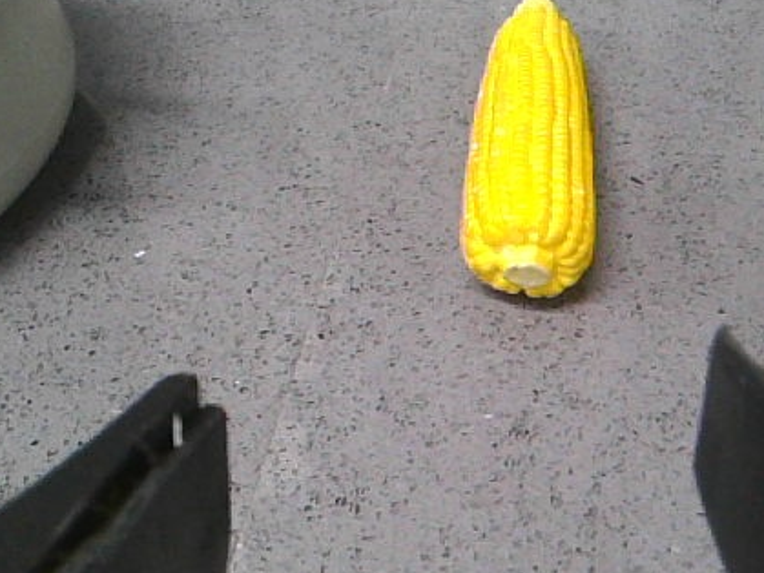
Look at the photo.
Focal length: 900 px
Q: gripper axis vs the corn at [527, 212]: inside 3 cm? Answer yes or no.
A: no
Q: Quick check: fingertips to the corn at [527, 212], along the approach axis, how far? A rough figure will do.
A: Roughly 20 cm.
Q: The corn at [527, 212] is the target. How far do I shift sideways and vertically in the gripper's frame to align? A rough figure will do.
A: 3 cm to the right and 5 cm down.
